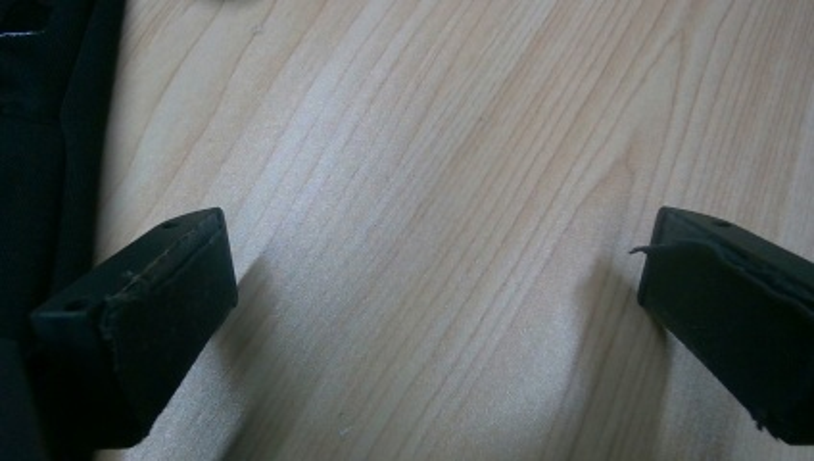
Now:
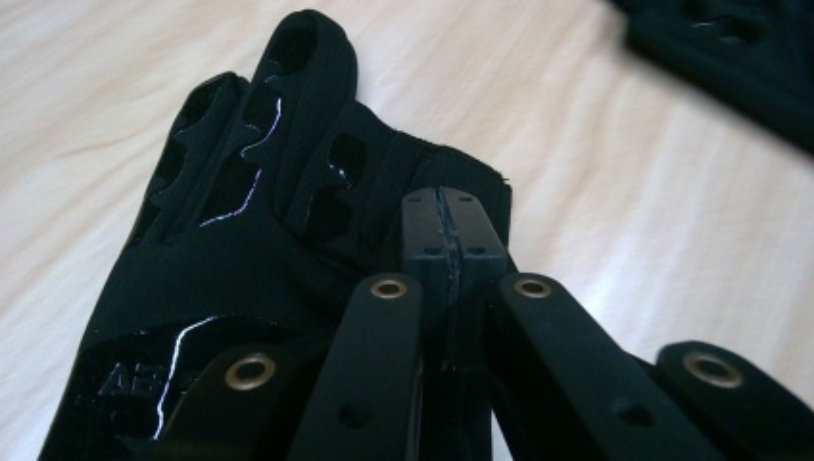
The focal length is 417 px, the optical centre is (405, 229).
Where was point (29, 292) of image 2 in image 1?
out of view
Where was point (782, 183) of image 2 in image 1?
out of view
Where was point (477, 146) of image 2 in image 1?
out of view
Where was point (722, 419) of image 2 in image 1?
on the gripper
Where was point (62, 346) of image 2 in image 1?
out of view
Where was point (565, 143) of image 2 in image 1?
out of view
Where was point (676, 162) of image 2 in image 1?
out of view
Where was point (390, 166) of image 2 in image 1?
out of view
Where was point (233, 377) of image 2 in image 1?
on the gripper
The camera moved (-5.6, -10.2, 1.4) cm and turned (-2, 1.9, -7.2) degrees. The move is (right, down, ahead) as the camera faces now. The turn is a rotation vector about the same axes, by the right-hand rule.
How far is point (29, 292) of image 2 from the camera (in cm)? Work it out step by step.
In image 1: out of view, so can't triangulate
Depth ≈ 10.6 cm
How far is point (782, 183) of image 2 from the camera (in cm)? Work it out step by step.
In image 1: out of view, so can't triangulate
Depth ≈ 14.4 cm
